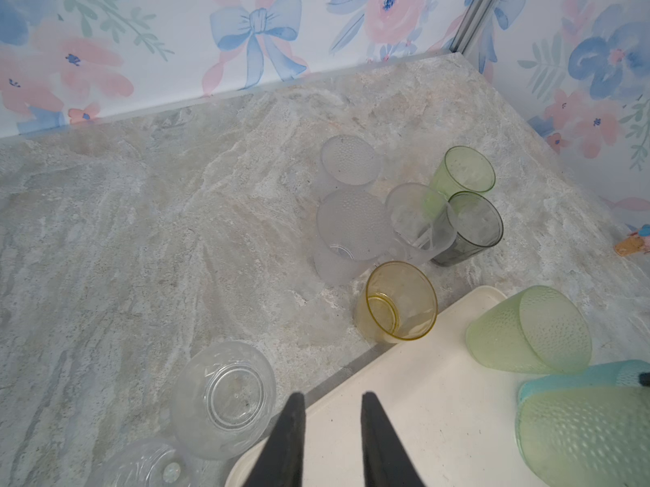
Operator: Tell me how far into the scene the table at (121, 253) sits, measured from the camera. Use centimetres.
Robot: 31.5 cm
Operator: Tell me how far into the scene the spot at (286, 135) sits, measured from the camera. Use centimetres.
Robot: 43.4 cm
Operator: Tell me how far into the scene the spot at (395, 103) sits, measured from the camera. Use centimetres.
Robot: 51.7 cm
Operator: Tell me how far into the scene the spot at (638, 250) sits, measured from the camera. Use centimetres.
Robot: 42.3 cm
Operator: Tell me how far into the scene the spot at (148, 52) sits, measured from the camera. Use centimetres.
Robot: 38.2 cm
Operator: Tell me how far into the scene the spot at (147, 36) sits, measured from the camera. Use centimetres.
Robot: 37.0 cm
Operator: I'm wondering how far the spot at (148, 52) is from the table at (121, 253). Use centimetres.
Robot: 25.9 cm
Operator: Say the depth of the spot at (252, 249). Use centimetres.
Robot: 34.2 cm
